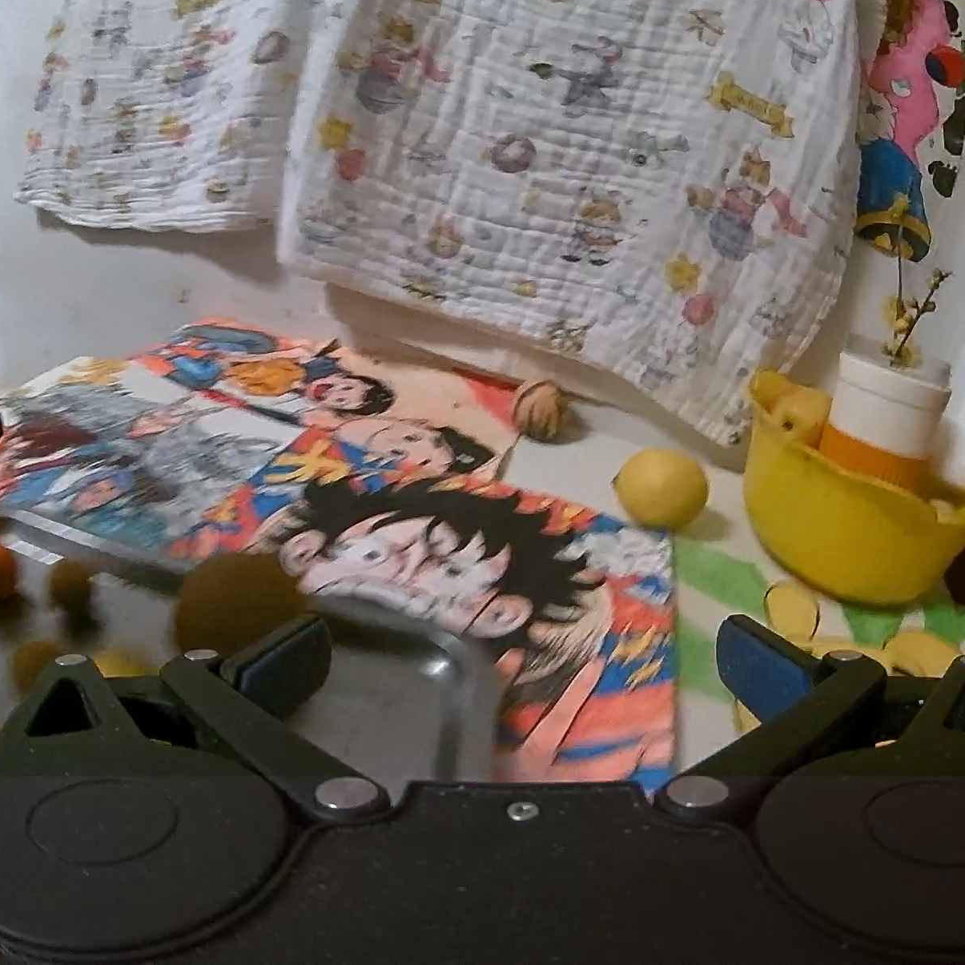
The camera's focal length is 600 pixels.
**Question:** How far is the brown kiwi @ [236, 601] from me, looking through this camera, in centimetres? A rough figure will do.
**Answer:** Roughly 21 centimetres

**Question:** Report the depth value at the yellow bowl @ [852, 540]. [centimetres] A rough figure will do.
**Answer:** Roughly 33 centimetres

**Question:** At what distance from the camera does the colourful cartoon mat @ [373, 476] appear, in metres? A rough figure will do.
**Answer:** Roughly 0.39 metres

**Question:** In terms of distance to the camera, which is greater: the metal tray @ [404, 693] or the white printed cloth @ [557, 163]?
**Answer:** The white printed cloth

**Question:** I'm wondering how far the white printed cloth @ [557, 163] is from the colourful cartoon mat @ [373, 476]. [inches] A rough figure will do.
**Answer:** Roughly 11 inches

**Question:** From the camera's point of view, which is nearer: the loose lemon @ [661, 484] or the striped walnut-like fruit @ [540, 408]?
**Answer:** The loose lemon

